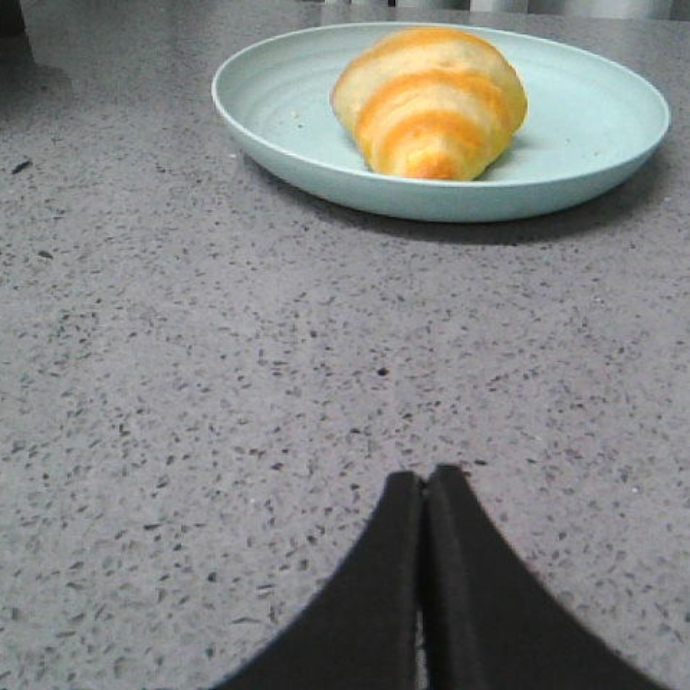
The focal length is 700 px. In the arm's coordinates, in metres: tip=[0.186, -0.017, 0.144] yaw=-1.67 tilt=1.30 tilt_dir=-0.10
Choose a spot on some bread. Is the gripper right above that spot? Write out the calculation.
Bread: at (431, 101)
Going straight down, the gripper lands at: (434, 651)
Gap right in the picture ≈ 0.002 m
Gap up in the picture ≈ 0.199 m
Picture right, in the arm's axes = (cos(yaw), sin(yaw)) = (cos(-1.67), sin(-1.67)) = (-0.099, -0.995)
Picture up, in the arm's axes = (-sin(yaw), cos(yaw)) = (0.995, -0.099)
Move = gap right × picture right + gap up × picture up = 0.002 × (-0.099, -0.995) + 0.199 × (0.995, -0.099) = (0.198, -0.022) m
New position = tip + move = (0.186, -0.017) + (0.198, -0.022) = (0.384, -0.039) m
Distance to move = √(0.198² + (-0.022)²) = 0.199 m
Lined up (within 0.02 m)? 0.199 ≥ 0.02, so no
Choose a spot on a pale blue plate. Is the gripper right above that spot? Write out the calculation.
Pale blue plate: at (601, 128)
Going straight down, the gripper lands at: (434, 651)
Gap right in the picture ≈ 0.087 m
Gap up in the picture ≈ 0.261 m
Picture right, in the arm's axes = (cos(yaw), sin(yaw)) = (cos(-1.67), sin(-1.67)) = (-0.099, -0.995)
Picture up, in the arm's axes = (-sin(yaw), cos(yaw)) = (0.995, -0.099)
Move = gap right × picture right + gap up × picture up = 0.087 × (-0.099, -0.995) + 0.261 × (0.995, -0.099) = (0.251, -0.112) m
New position = tip + move = (0.186, -0.017) + (0.251, -0.112) = (0.437, -0.129) m
Distance to move = √(0.251² + (-0.112)²) = 0.275 m
Lined up (within 0.02 m)? 0.275 ≥ 0.02, so no
